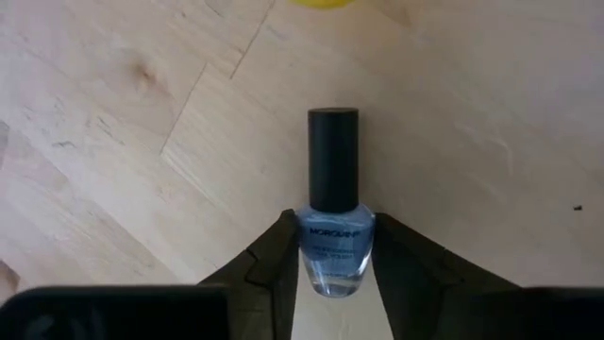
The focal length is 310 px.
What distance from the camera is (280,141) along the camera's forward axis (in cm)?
8.8

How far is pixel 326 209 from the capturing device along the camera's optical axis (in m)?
0.085

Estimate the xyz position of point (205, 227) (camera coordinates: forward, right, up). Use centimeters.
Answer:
(10.2, -3.3, -1.9)

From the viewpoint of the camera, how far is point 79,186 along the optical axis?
0.110 meters

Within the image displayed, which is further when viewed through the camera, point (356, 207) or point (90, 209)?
point (90, 209)

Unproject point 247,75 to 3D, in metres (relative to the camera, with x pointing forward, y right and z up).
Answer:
(0.085, -0.016, 0.027)

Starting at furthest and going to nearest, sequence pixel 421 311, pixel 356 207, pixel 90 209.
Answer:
pixel 90 209 > pixel 356 207 > pixel 421 311

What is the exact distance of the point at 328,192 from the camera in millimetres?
84

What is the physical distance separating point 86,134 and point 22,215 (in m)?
0.054

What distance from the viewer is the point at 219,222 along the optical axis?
0.100 metres

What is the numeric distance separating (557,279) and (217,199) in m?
0.101

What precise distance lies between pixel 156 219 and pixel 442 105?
98 millimetres

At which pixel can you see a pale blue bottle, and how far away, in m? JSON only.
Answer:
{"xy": [332, 231], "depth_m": 0.085}

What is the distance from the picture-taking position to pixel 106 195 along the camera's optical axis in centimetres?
10.8

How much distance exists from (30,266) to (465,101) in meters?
0.177

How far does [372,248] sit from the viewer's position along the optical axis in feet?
0.317

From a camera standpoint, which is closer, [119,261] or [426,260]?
[426,260]

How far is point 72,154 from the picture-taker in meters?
0.106
